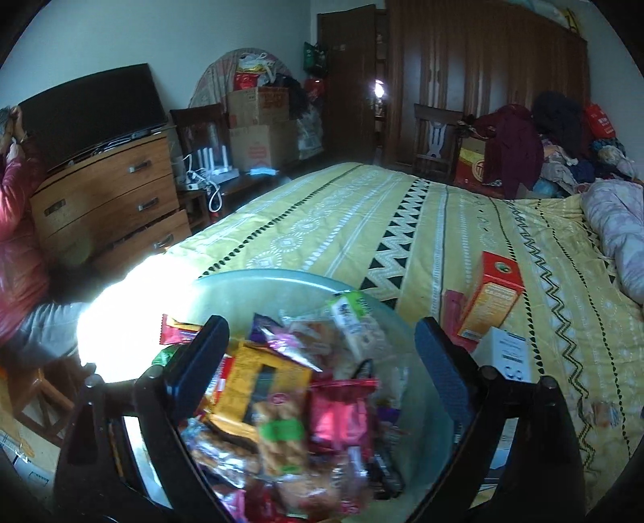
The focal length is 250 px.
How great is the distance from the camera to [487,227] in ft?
2.45

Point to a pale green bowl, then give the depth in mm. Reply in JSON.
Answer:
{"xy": [257, 286], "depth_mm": 326}

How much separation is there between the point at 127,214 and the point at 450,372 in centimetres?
117.6

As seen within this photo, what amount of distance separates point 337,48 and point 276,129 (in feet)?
4.92

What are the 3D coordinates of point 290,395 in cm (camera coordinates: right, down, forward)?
(-2.2, 11.3, 17.7)

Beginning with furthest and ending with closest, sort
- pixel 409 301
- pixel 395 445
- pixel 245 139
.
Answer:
pixel 245 139 > pixel 409 301 > pixel 395 445

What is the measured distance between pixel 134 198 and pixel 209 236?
23.27 inches

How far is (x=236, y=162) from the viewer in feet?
5.08

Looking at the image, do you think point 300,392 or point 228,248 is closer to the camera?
point 300,392

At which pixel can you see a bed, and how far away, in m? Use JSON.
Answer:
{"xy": [422, 225], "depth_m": 0.724}

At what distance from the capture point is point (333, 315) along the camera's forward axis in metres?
0.27

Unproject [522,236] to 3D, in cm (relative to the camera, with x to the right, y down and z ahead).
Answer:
(78.8, -7.3, 70.9)

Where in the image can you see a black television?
(92, 109)

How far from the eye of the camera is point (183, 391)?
0.210 ft

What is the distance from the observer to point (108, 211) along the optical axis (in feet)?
2.42

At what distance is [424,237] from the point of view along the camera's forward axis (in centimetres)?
66.4

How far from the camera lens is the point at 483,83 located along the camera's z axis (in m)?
1.24

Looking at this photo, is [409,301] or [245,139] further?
[245,139]

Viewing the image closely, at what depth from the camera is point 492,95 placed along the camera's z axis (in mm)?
1260

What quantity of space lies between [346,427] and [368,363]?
0.208 ft
